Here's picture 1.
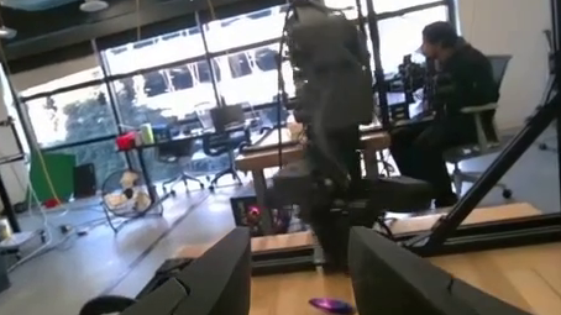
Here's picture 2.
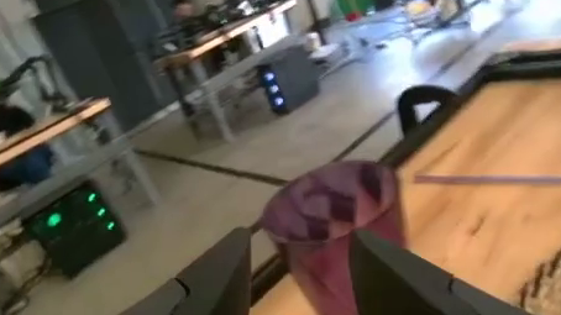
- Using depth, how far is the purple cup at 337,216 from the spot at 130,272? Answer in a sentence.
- Measured point to point, the purple cup at 337,216 and the spot at 130,272 are 235 centimeters apart.
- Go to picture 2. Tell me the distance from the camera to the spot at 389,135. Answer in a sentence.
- The distance between the camera and the spot at 389,135 comes out to 272 centimeters.
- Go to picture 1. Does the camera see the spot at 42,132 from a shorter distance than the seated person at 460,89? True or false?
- False.
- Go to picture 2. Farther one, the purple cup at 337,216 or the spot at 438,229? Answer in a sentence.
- Between the purple cup at 337,216 and the spot at 438,229, the object deeper in the scene is the spot at 438,229.
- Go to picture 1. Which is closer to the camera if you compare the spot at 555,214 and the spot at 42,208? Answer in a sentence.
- In the depth comparison of the spot at 555,214 and the spot at 42,208, the closer one is the spot at 555,214.
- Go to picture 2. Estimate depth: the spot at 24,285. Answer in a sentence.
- The spot at 24,285 appears at a camera distance of 262 centimeters.
